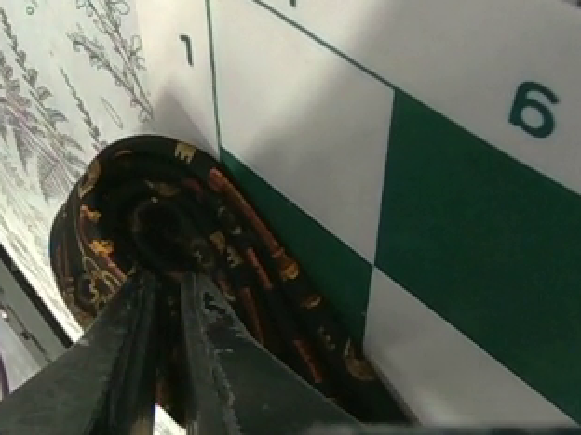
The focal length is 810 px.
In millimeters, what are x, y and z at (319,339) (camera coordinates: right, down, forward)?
(5, 22, 149)

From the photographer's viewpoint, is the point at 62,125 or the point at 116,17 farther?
the point at 62,125

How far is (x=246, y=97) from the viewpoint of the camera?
130 mm

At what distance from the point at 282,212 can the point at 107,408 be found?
0.225 feet

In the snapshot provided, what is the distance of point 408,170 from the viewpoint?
0.110m

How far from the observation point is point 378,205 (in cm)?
11.9

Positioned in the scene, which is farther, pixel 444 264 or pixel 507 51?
pixel 444 264

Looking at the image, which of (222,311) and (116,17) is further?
(116,17)

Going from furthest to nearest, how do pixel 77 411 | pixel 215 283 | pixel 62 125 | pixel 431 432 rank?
pixel 62 125 > pixel 215 283 > pixel 77 411 > pixel 431 432

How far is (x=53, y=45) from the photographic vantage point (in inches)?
7.38

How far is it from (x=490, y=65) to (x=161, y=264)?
84mm

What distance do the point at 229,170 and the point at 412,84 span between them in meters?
0.057

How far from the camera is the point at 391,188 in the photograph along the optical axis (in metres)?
0.114

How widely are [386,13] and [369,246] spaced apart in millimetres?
42

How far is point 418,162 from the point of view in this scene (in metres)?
0.107

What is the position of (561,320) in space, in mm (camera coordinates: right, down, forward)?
(32, 12, 104)

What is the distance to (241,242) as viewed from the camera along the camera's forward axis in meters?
0.150

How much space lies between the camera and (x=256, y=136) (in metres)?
0.135

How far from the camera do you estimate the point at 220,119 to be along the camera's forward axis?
0.463 ft

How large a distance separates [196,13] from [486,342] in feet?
0.217

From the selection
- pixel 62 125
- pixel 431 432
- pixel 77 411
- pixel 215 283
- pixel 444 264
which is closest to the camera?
pixel 431 432

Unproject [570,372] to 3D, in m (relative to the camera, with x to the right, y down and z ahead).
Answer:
(0.035, 0.019, 0.108)

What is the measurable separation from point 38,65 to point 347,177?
11.9 centimetres
